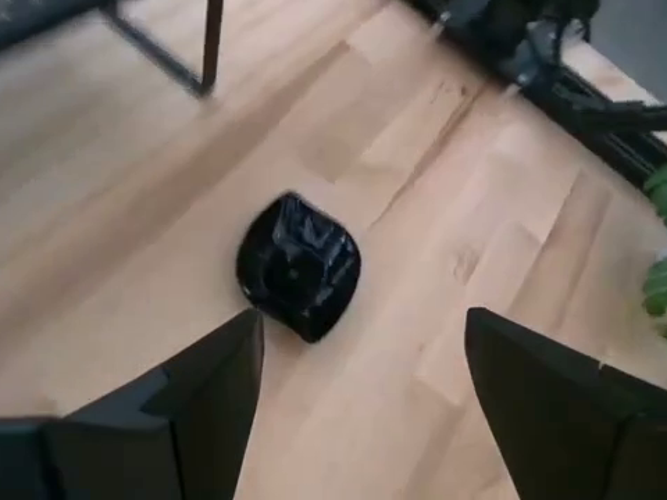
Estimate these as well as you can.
camera distance: pixel (238, 95) less than pixel (296, 235)? Answer in JSON.
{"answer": false}

Given pixel (18, 411) and pixel (573, 270), return the one farther from the camera. Answer in JSON.
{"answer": "pixel (573, 270)"}

how far away is pixel (238, 95) from pixel (124, 392)
Report lengths in meters. Answer in JSON.
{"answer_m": 0.354}

